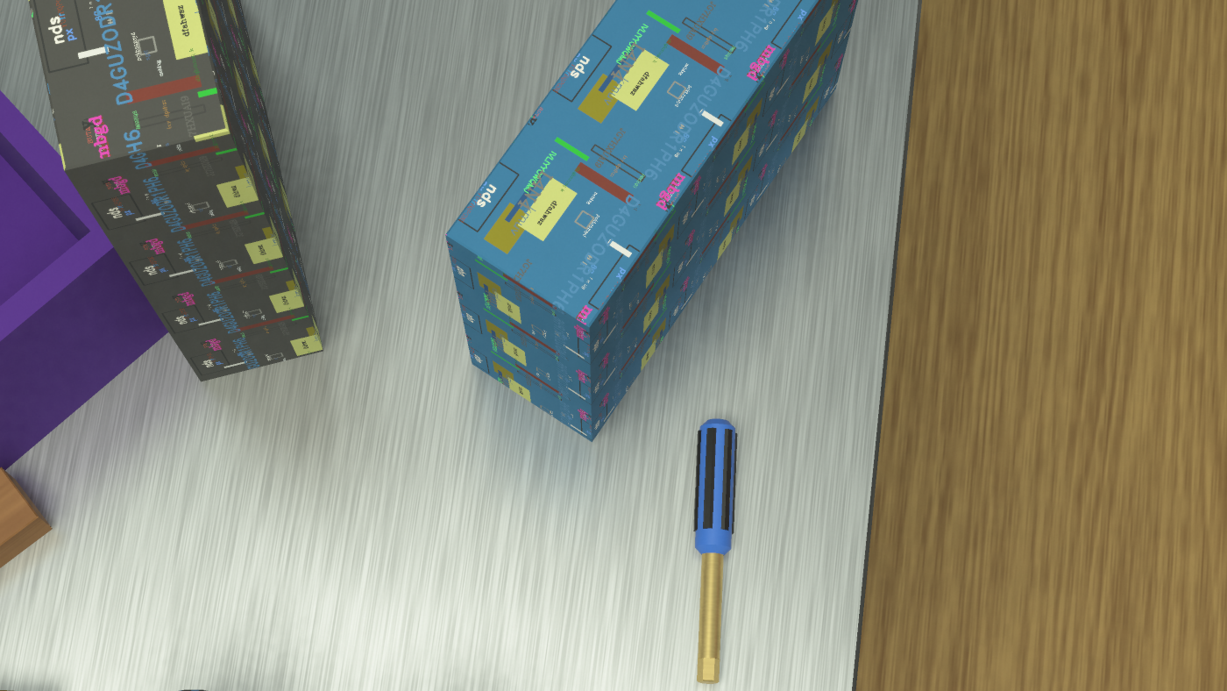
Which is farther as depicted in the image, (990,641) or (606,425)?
(990,641)

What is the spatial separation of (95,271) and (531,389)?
7.67 inches

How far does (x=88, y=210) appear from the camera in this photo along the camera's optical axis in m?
0.918

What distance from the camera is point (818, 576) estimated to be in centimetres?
99.9

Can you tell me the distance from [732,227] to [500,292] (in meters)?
0.175

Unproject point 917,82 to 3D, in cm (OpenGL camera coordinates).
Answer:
(26.4, 22.9, -199.9)

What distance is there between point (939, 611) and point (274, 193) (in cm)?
104.3

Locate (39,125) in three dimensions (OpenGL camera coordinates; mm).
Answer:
(-264, 101, -1056)

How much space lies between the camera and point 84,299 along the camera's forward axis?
0.932 m

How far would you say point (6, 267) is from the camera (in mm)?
1034

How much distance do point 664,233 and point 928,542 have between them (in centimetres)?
106.3

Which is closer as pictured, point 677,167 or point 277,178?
point 677,167

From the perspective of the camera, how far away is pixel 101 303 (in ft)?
3.110

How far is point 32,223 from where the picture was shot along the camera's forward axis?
103.9cm

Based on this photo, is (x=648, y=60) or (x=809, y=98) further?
(x=809, y=98)

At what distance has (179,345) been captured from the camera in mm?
966

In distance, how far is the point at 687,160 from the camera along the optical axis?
33.86 inches
